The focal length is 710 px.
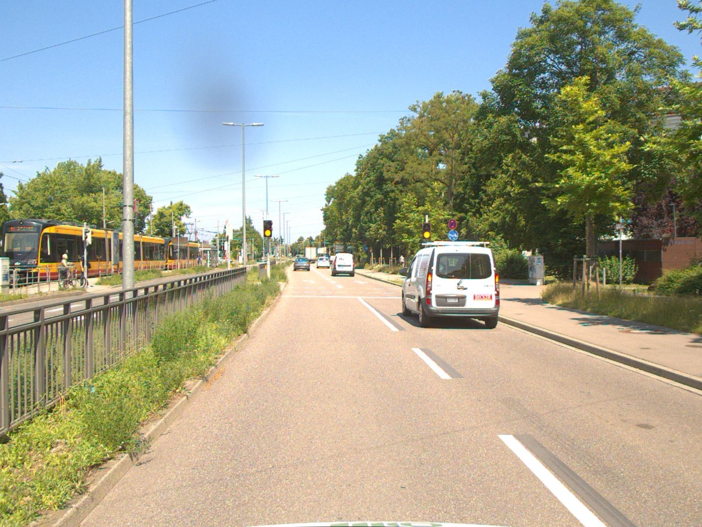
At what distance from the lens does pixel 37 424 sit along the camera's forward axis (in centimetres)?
553

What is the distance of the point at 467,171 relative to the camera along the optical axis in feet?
206

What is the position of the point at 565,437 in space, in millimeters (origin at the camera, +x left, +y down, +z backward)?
(-1869, 1444, -6184)

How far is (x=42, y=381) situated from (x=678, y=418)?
5829 millimetres

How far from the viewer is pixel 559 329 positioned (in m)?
14.3

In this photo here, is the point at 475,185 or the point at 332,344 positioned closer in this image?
the point at 332,344

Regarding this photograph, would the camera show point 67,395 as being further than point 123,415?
Yes

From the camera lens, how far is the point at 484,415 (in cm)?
689

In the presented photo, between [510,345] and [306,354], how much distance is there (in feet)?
12.5

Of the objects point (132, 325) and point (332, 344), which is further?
point (332, 344)

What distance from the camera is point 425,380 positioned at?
29.6 ft

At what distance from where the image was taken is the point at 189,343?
9090 millimetres

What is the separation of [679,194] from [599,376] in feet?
21.0

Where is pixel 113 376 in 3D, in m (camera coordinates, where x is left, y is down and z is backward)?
(2.51, 1.13, -7.49)

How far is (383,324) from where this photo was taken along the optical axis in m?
16.4

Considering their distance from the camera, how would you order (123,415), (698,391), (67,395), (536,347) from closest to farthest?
(123,415)
(67,395)
(698,391)
(536,347)

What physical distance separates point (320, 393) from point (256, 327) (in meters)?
7.09

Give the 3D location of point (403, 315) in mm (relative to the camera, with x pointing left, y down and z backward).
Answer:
(-1408, 1330, -19016)

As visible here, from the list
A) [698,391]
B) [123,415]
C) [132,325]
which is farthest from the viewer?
[132,325]

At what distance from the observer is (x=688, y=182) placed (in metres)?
13.5

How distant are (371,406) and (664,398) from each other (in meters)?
3.31

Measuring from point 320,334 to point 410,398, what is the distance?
21.4 ft

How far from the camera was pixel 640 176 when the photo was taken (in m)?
34.5
